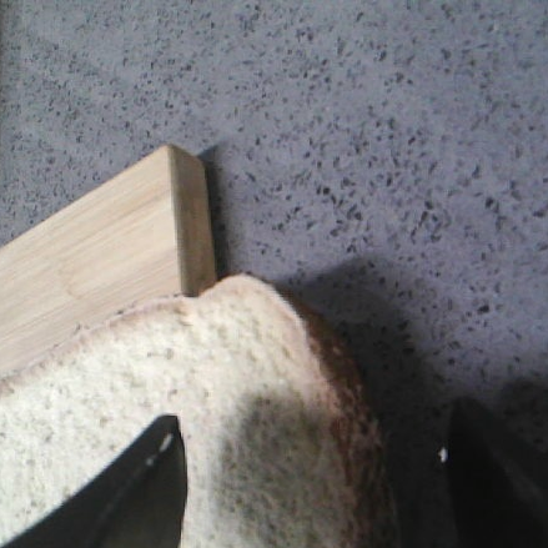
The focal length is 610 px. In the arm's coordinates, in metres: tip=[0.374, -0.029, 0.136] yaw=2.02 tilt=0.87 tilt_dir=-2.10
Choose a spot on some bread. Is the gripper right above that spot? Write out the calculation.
Bread: at (290, 518)
Going straight down, the gripper lands at: (336, 454)
Gap right in the picture ~ -0.011 m
Gap up in the picture ~ -0.011 m
Picture right, in the arm's axes = (cos(yaw), sin(yaw)) = (cos(2.02), sin(2.02)) = (-0.434, 0.901)
Picture up, in the arm's axes = (-sin(yaw), cos(yaw)) = (-0.901, -0.434)
Move = gap right * picture right + gap up * picture up = -0.011 * (-0.434, 0.901) + (-0.011) * (-0.901, -0.434) = (0.015, -0.005) m
New position = tip + move = (0.374, -0.029) + (0.015, -0.005) = (0.389, -0.034) m
Length of the move = sqrt(0.015**2 + (-0.005)**2) = 0.016 m
Lined up (within 0.02 m)? 0.016 < 0.02, so yes
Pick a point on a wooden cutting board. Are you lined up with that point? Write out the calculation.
Wooden cutting board: at (131, 242)
Going straight down, the gripper lands at: (336, 454)
Gap right in the picture ~ -0.085 m
Gap up in the picture ~ 0.071 m
Picture right, in the arm's axes = (cos(yaw), sin(yaw)) = (cos(2.02), sin(2.02)) = (-0.434, 0.901)
Picture up, in the arm's axes = (-sin(yaw), cos(yaw)) = (-0.901, -0.434)
Move = gap right * picture right + gap up * picture up = -0.085 * (-0.434, 0.901) + 0.071 * (-0.901, -0.434) = (-0.027, -0.107) m
New position = tip + move = (0.374, -0.029) + (-0.027, -0.107) = (0.347, -0.136) m
Length of the move = sqrt((-0.027)**2 + (-0.107)**2) = 0.110 m
Lined up (within 0.02 m)? 0.110 >= 0.02, so no
